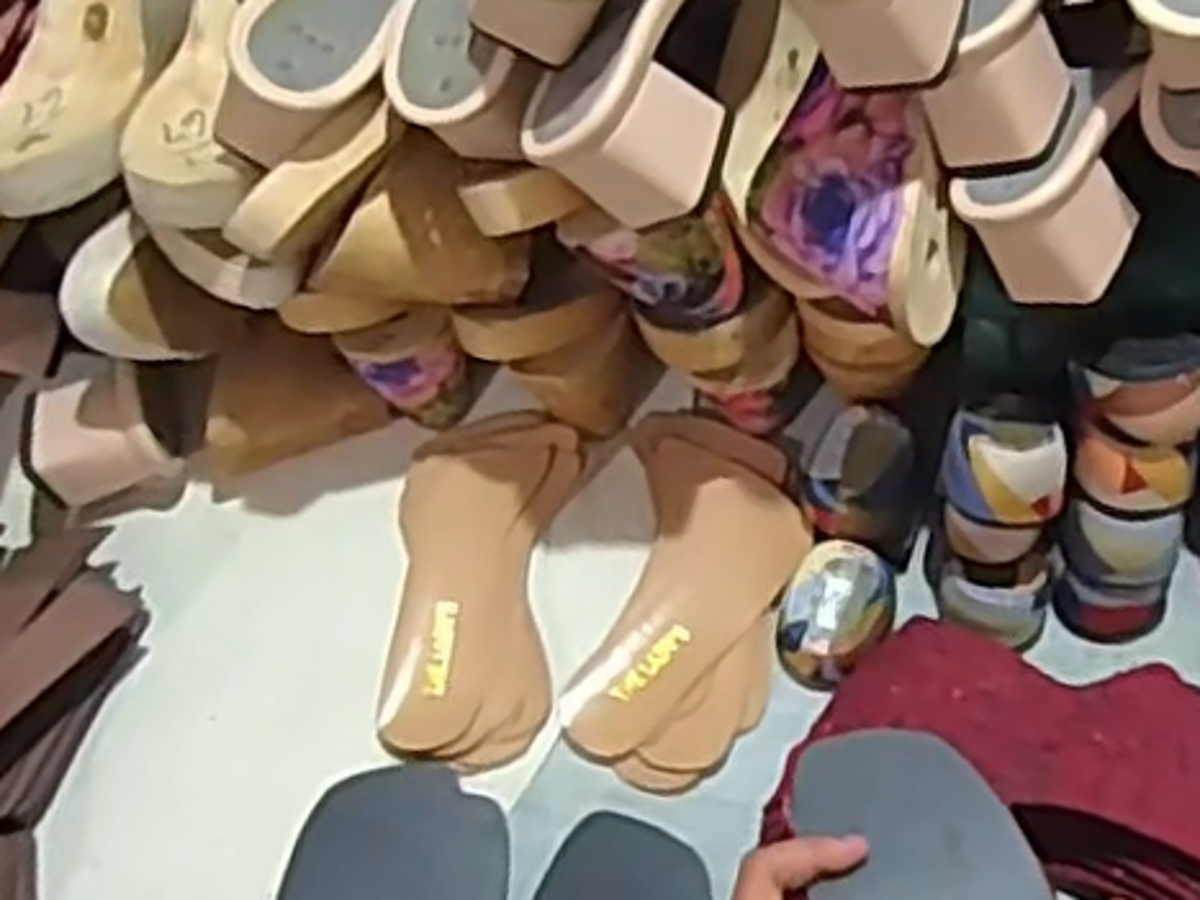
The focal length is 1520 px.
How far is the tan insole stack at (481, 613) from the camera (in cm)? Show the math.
Edge pixels: (514, 411), (459, 768)
Actual size ≈ 17.6 cm
Apparent size = √((514 − 459)² + (768 − 411)²) = 361 px
Depth = focal length × actual size / apparent size = 1520 × 17.6 / 361 = 74.1 cm
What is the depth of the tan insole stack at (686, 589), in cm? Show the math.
Edge pixels: (736, 430), (641, 789)
Actual size ≈ 18.0 cm
Apparent size = √((736 − 641)² + (789 − 430)²) = 371 px
Depth = focal length × actual size / apparent size = 1520 × 18.0 / 371 = 73.7 cm
